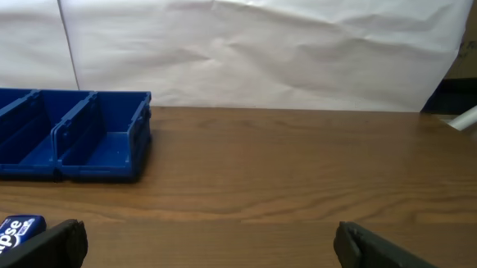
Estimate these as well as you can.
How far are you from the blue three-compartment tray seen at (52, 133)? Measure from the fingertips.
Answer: 318 millimetres
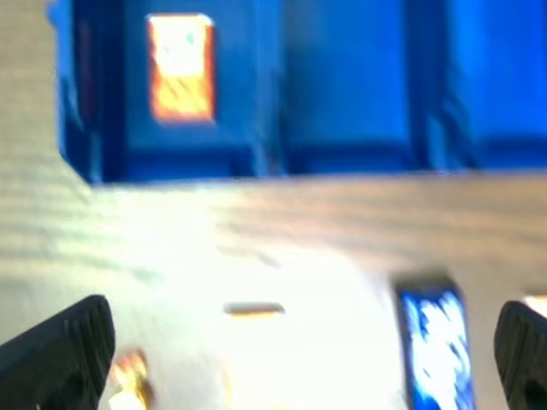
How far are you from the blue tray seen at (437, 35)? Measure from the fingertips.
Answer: 203 millimetres
